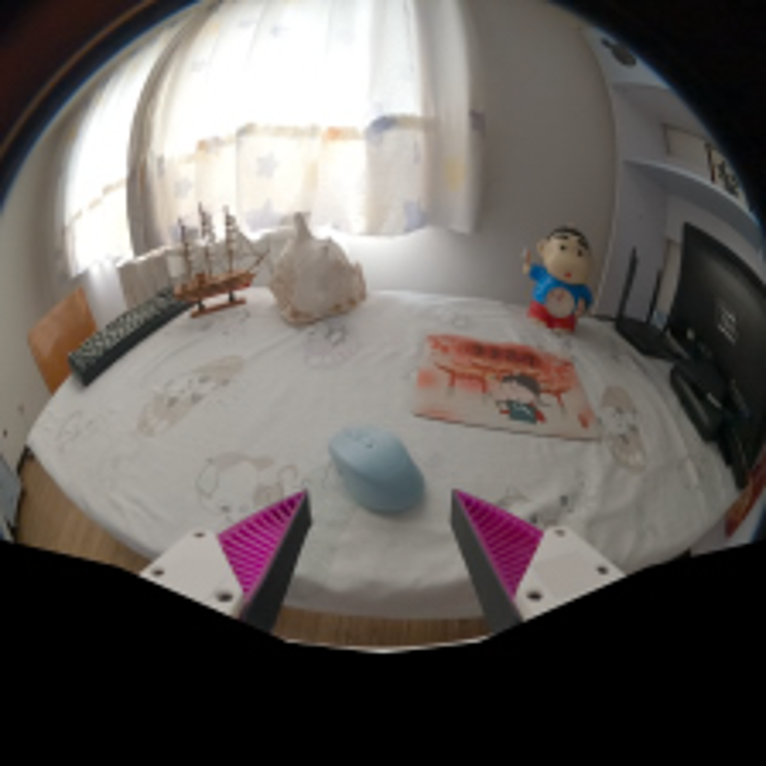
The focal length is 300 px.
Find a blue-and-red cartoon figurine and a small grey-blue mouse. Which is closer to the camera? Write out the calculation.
Blue-and-red cartoon figurine: at (562, 295), depth: about 49.3 cm
Small grey-blue mouse: at (377, 473), depth: about 24.0 cm
Depths: 24.0 < 49.3
Answer: small grey-blue mouse
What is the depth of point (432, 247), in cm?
79.1
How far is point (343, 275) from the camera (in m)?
0.521
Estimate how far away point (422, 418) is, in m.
0.340
